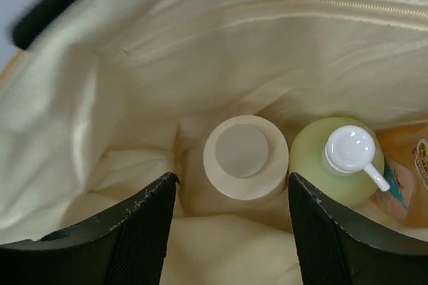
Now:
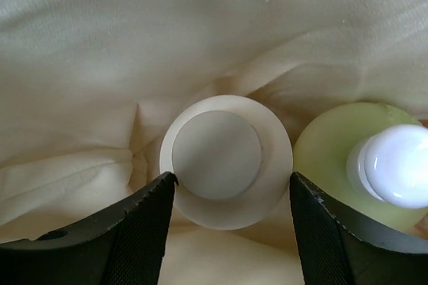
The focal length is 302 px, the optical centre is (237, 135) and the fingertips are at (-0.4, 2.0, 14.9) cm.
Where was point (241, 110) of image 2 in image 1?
[256, 124]
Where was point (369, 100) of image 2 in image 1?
[337, 115]
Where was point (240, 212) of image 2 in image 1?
[251, 196]
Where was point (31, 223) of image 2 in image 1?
[117, 191]
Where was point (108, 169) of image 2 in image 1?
[161, 162]
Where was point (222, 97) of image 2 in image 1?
[244, 116]
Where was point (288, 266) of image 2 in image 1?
[288, 246]
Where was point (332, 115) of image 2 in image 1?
[313, 125]
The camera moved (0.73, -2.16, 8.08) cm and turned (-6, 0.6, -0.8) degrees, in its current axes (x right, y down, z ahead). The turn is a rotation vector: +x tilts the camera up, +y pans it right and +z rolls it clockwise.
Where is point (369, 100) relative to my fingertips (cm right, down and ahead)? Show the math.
Match in image 1: (337, 115)
Lens distortion: small
Without the rotation = (337, 115) rotated by (6, -0.6, 0.8) degrees = (335, 84)
Disparity in x = 335 − 369 = -34 px
Pixels from centre = 335 − 237 = 98 px
Depth = (focal length × move right − pixels from centre × move ahead) ÷ disparity = (302 × 0.73 − 98 × 8.08) ÷ (-34) = (220.46 − 791.84) ÷ (-34) = -571.38 ÷ (-34) = 16.8 cm
Right of the camera = (x − centre x) × depth ÷ focal length = (369 − 237) × 16.8 ÷ 302 = 7.3 cm
Down from the camera = (y − centre y) × depth ÷ focal length = (100 − 135) × 16.8 ÷ 302 = -1.9 cm
Offset = (right, down, depth) − fingertips = (7.3, -1.9, 16.8) − (-0.4, 2.0, 14.9) = (7.7, -3.9, 1.9) cm
Would closing now pinch that exact spot? no
